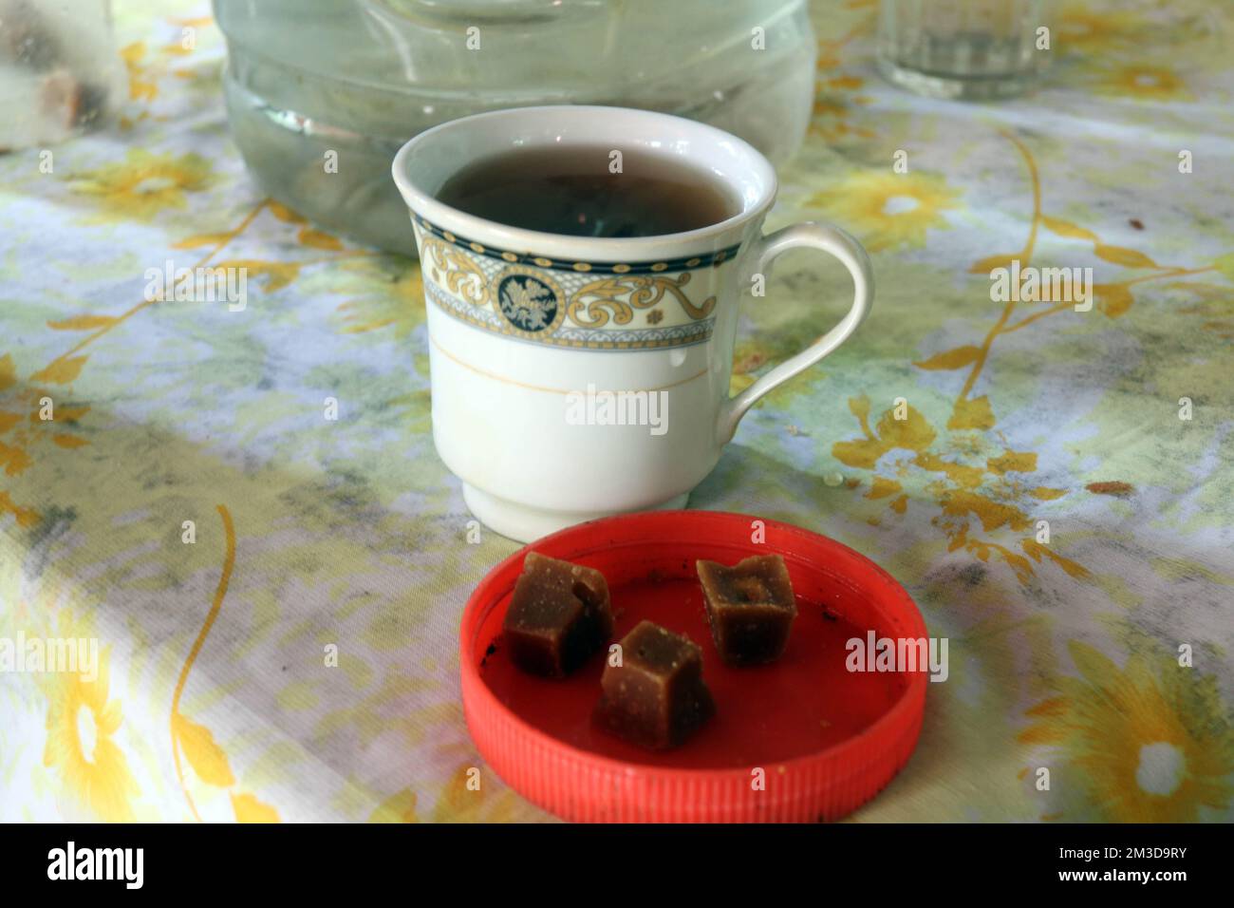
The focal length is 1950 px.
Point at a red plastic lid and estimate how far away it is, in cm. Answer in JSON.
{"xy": [760, 710], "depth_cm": 38.9}
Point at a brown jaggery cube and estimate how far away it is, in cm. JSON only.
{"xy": [655, 689], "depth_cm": 36.8}
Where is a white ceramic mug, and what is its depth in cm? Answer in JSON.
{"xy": [593, 324], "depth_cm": 40.6}
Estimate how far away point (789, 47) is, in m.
0.588
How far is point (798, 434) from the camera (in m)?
0.491
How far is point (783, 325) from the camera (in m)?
0.547
